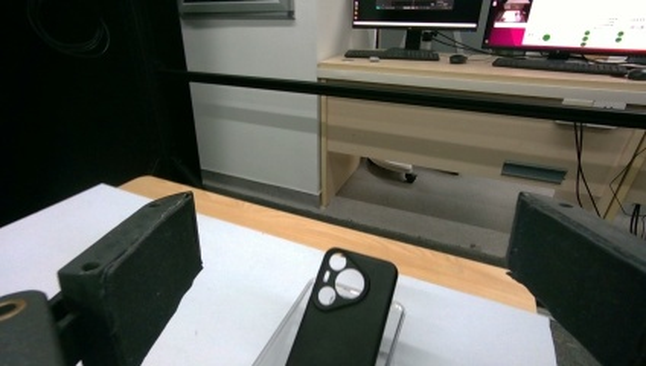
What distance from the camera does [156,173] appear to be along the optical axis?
165.5cm

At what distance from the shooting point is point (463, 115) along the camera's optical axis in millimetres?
1313

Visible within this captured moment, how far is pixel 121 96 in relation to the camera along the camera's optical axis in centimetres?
149.8

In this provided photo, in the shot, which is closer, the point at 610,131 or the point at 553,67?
the point at 610,131

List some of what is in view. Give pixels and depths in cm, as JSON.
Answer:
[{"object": "phone", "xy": [346, 316], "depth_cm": 30.9}]

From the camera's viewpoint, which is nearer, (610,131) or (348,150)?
(610,131)

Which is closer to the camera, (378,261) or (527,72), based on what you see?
(378,261)

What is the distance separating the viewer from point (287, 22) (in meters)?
1.42

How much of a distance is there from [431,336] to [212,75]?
1.28 m

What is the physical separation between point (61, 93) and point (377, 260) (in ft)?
5.00

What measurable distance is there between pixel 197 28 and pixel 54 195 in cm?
98.6

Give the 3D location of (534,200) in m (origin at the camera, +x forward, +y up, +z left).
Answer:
(0.085, -0.005, -0.054)

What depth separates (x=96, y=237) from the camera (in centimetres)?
52.9

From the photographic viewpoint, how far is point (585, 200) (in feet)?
4.10

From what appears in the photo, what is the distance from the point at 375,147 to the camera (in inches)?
60.65

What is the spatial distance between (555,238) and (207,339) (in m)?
0.38

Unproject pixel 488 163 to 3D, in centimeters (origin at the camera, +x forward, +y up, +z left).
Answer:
(135.7, 7.7, -68.3)

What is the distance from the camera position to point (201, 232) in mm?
541
